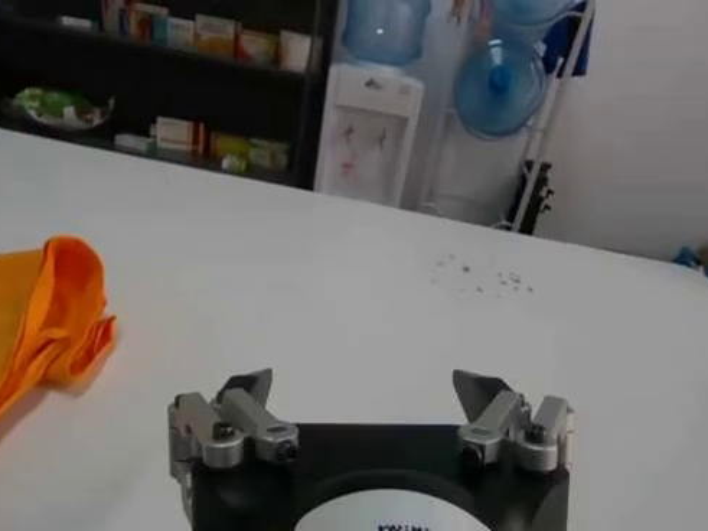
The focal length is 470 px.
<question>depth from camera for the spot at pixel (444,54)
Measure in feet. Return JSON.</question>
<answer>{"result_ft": 5.1}</answer>
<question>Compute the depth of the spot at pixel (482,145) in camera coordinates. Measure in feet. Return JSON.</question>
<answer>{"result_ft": 6.0}</answer>
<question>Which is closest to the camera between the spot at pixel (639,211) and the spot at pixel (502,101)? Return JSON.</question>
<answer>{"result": "spot at pixel (502,101)"}</answer>
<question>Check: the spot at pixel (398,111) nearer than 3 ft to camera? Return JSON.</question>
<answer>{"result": false}</answer>
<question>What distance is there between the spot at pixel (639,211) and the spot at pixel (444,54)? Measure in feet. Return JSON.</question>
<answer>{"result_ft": 3.4}</answer>
